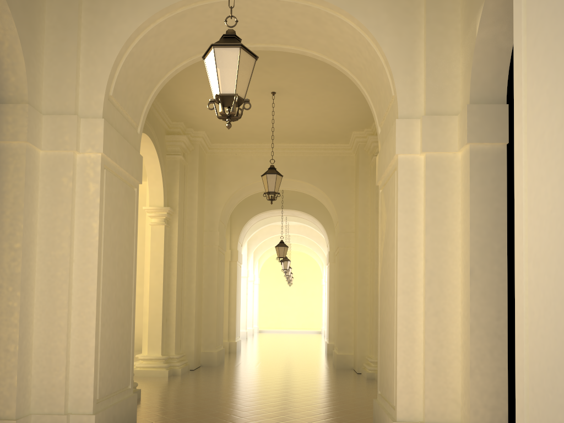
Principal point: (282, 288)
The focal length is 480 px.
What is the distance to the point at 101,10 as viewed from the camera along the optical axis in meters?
5.98

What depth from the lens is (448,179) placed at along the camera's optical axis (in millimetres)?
5631

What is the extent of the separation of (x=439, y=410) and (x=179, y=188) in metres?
9.43

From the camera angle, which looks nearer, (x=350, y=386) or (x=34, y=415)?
(x=34, y=415)

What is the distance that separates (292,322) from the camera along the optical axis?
40.8 m

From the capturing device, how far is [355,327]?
1367cm

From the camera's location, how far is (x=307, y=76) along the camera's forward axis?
10.1 m

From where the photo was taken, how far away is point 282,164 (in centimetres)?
1442

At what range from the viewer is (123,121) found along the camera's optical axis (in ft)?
21.6

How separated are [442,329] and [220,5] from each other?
493cm

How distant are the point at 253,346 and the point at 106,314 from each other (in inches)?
643

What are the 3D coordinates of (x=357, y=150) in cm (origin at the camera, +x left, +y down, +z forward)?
(-216, -398, 1387)

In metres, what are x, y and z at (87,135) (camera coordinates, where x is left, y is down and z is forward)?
(2.37, -1.87, 5.87)

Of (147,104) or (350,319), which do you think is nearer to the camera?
(147,104)

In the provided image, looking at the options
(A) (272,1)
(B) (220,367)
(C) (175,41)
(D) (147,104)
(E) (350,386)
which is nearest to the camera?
(A) (272,1)

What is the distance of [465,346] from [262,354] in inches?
522

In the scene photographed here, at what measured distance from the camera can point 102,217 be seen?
237 inches

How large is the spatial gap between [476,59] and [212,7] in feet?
11.0

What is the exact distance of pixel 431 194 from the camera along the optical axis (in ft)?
18.5

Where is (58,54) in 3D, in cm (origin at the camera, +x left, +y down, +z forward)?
(272, -284, 586)

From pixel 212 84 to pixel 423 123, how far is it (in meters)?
2.65

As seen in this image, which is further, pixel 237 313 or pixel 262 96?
pixel 237 313

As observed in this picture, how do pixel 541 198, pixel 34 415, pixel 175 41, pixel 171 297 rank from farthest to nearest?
pixel 171 297
pixel 175 41
pixel 34 415
pixel 541 198
